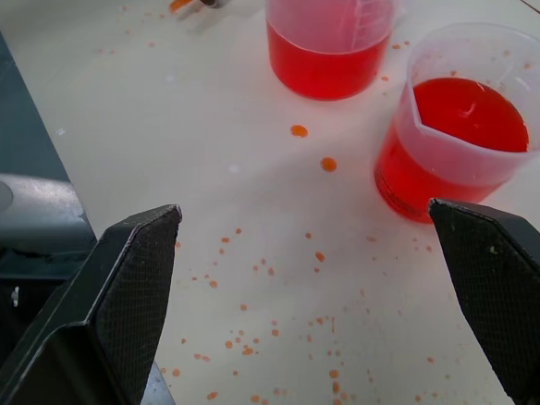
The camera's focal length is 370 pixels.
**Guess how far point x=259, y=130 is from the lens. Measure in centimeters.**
25.0 cm

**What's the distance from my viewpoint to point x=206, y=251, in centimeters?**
21.6 cm

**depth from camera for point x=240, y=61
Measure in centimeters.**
27.6 cm

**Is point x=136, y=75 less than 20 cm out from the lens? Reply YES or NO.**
NO

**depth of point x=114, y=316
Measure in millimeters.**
63 mm

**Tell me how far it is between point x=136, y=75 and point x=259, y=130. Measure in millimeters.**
108 mm

